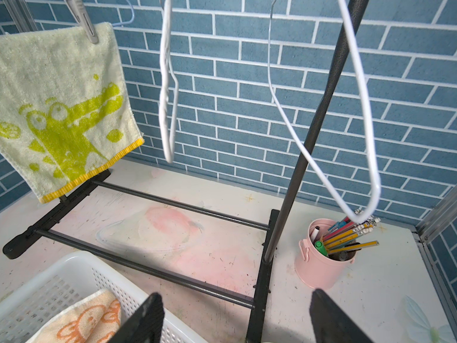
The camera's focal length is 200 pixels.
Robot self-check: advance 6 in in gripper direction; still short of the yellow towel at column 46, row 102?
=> Yep.
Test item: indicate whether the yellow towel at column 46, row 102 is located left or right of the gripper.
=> Left.
